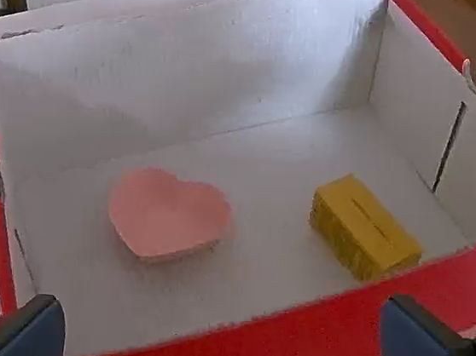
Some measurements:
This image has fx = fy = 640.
For a two-finger grasp, how wide is the pink heart-shaped dish? (in centimetres) A rough figure will do. Answer in JSON.
=> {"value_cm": 7}
